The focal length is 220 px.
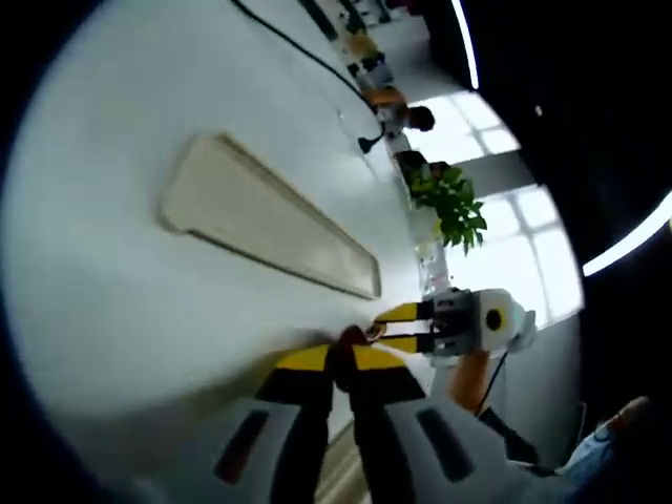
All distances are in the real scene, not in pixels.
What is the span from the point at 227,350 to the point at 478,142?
364.6 cm

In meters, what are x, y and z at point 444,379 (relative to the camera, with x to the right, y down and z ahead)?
(1.038, 1.321, 1.772)

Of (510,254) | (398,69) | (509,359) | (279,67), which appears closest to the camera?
(279,67)

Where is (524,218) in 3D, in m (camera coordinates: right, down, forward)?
(2.238, -0.375, 1.996)

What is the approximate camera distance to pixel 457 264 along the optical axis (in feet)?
7.55

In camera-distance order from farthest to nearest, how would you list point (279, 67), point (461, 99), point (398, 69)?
1. point (398, 69)
2. point (461, 99)
3. point (279, 67)

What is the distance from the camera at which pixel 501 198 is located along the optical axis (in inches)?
87.23

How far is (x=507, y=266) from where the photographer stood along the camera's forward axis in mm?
1986

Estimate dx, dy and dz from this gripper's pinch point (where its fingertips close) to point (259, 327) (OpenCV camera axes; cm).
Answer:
(-5.5, 0.3, 1.4)

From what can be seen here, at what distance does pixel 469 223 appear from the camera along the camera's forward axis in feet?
2.80

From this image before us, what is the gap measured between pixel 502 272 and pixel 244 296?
8.714 ft

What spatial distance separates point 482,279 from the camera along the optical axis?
82.56 inches

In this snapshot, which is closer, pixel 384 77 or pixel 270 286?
pixel 270 286

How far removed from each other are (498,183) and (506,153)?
0.58m

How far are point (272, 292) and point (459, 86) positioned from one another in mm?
4888

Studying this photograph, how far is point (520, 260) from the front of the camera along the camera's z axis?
1.92 meters

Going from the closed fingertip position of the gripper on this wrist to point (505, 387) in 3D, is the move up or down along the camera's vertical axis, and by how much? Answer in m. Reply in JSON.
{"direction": "down", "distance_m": 1.433}

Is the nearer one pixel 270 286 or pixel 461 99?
pixel 270 286

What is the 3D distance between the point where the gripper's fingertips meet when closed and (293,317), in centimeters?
6.1

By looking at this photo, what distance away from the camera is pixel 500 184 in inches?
88.54

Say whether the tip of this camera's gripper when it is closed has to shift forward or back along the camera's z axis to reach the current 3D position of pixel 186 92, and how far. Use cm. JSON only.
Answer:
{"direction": "back", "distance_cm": 2.3}

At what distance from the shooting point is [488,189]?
7.601ft

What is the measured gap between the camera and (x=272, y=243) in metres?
0.17

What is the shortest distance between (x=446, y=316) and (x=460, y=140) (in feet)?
11.43

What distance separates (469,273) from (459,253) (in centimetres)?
27.2

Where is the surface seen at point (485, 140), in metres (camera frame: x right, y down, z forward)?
(2.168, -1.654, 2.504)

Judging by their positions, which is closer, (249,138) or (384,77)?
(249,138)
